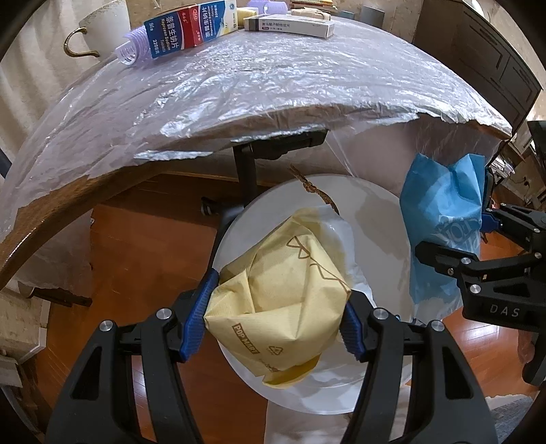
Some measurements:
The range from the camera to the crumpled yellow paper bag @ (283, 301) is 8.6 cm.
The range from the camera to the white round bin @ (382, 222) is 25.9 cm.
Along the camera's viewing axis, the blue bag @ (443, 222) is 10.4 cm out.
The distance between the lens and the spot at (268, 246) is 10.6 cm.
The straight-line distance between the spot at (268, 246) and the white round bin @ (382, 222) is 21.7 cm.
Looking through the camera, the spot at (108, 158) is about 6.3 cm away.
